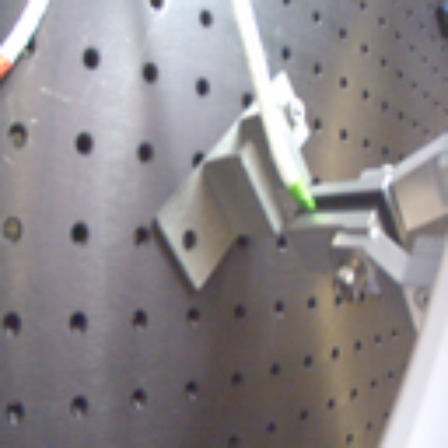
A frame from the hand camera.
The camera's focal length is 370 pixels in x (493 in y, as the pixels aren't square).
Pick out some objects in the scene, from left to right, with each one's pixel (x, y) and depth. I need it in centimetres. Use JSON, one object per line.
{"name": "gray metal bracket", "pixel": [232, 194], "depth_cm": 15.1}
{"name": "silver metal screw", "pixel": [295, 110], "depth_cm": 18.2}

